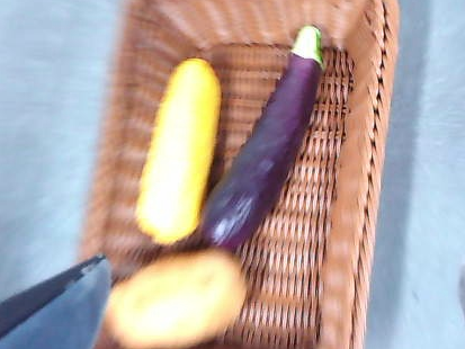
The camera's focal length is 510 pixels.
Operator: To hold on to the part of the basket located at <367, 128> with a single half-width crop, which side should I cut away, right or left?
Robot: left
Operator: Suppose I mirror this picture across its vertical axis. Would the basket located at <367, 128> then appear on the left or right?
Robot: left
